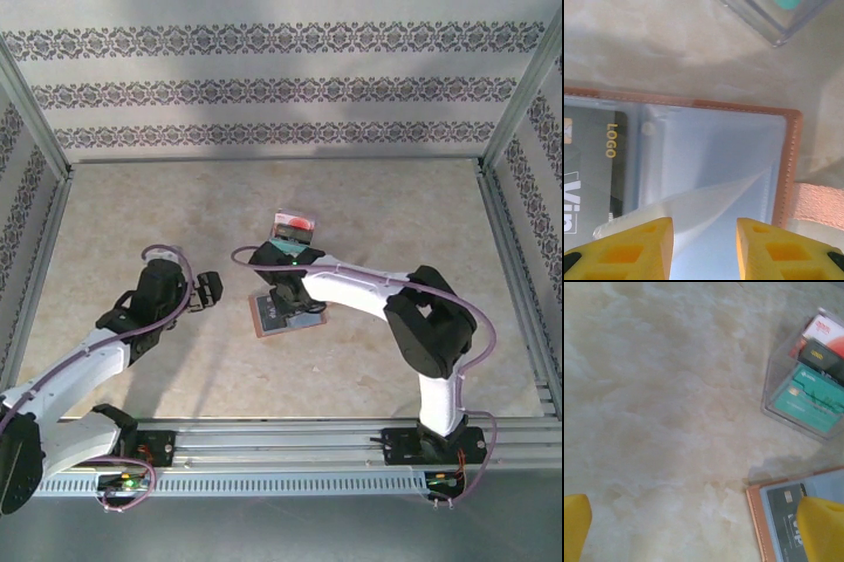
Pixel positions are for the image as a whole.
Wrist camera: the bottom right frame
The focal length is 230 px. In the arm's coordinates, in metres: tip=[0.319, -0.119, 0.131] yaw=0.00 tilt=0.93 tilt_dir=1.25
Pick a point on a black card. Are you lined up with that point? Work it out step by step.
Black card: pixel (830, 363)
Where the gripper would land, going straight down: (639, 516)
Error right in the image ≈ 0.199 m
Error up in the image ≈ 0.172 m
Image right, in the arm's axes = (cos(yaw), sin(yaw)) = (cos(0.00), sin(0.00)) = (1.000, 0.000)
Image up, in the arm's axes = (-sin(yaw), cos(yaw)) = (0.000, 1.000)
Move = error right · image right + error up · image up = 0.199 · (1.000, 0.000) + 0.172 · (0.000, 1.000) = (0.199, 0.172) m
Target = tip + move = (0.319, -0.119) + (0.199, 0.172) = (0.518, 0.053) m
Distance to move = √(0.199² + 0.172²) = 0.263 m
Lined up (within 0.02 m)? 0.263 ≥ 0.02, so no
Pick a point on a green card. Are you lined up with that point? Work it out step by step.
Green card: pixel (812, 395)
Where the gripper would land, going straight down: (639, 516)
Error right in the image ≈ 0.184 m
Error up in the image ≈ 0.135 m
Image right, in the arm's axes = (cos(yaw), sin(yaw)) = (cos(0.00), sin(0.00)) = (1.000, 0.000)
Image up, in the arm's axes = (-sin(yaw), cos(yaw)) = (0.000, 1.000)
Move = error right · image right + error up · image up = 0.184 · (1.000, 0.000) + 0.135 · (0.000, 1.000) = (0.184, 0.135) m
Target = tip + move = (0.319, -0.119) + (0.184, 0.135) = (0.503, 0.016) m
Distance to move = √(0.184² + 0.135²) = 0.228 m
Lined up (within 0.02 m)? 0.228 ≥ 0.02, so no
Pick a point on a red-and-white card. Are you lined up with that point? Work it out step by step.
Red-and-white card: pixel (841, 340)
Where the gripper would land, going straight down: (639, 516)
Error right in the image ≈ 0.206 m
Error up in the image ≈ 0.196 m
Image right, in the arm's axes = (cos(yaw), sin(yaw)) = (cos(0.00), sin(0.00)) = (1.000, 0.000)
Image up, in the arm's axes = (-sin(yaw), cos(yaw)) = (0.000, 1.000)
Move = error right · image right + error up · image up = 0.206 · (1.000, 0.000) + 0.196 · (0.000, 1.000) = (0.206, 0.196) m
Target = tip + move = (0.319, -0.119) + (0.206, 0.196) = (0.525, 0.077) m
Distance to move = √(0.206² + 0.196²) = 0.284 m
Lined up (within 0.02 m)? 0.284 ≥ 0.02, so no
